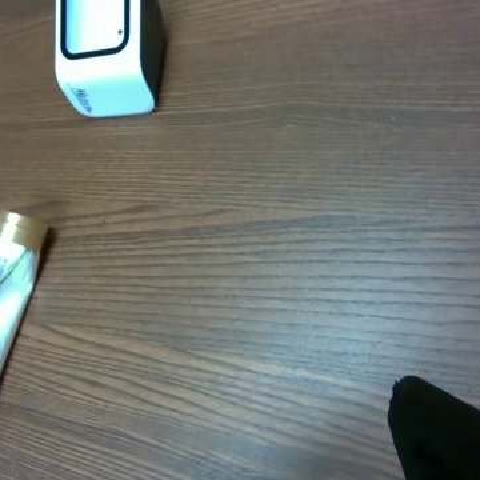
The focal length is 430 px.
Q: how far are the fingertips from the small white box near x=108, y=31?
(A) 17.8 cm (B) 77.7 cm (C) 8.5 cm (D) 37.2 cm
(D)
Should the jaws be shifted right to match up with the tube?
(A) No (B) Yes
(A)
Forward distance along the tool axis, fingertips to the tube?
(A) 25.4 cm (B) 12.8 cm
(A)
